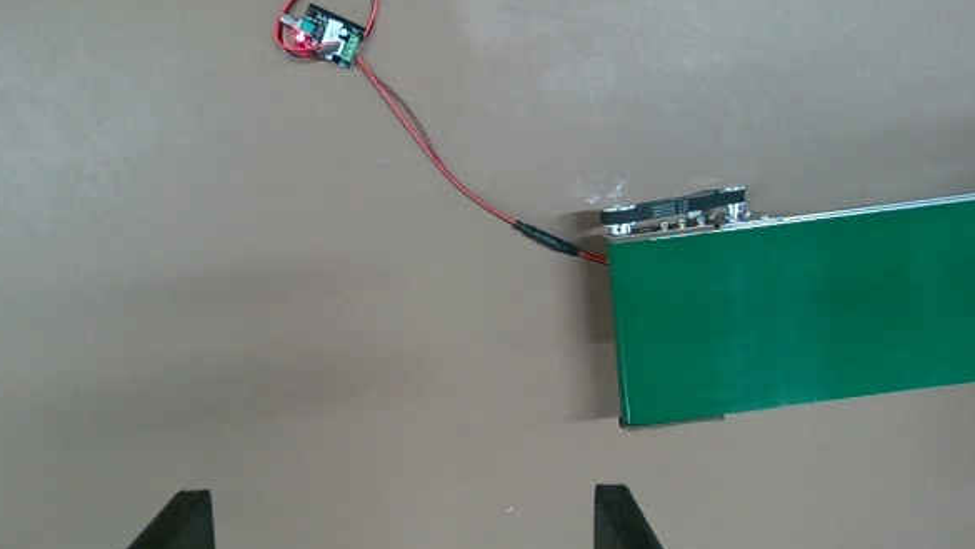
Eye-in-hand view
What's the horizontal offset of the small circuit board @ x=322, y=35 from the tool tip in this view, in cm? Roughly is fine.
9 cm left

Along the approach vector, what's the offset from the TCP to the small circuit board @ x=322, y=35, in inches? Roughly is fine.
15 in

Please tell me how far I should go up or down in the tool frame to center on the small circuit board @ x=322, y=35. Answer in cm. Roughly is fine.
21 cm up

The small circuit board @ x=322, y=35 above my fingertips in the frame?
yes

